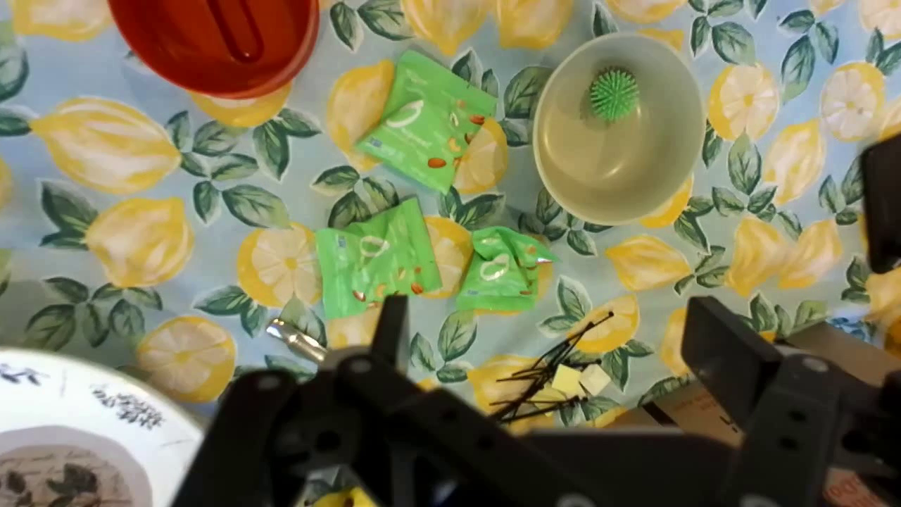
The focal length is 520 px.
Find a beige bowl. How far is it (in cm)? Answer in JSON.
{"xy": [605, 175], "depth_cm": 46.5}
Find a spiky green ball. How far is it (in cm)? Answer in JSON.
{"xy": [614, 94], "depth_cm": 42.0}
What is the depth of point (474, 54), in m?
0.422
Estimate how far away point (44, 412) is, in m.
0.411
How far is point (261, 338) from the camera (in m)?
0.442
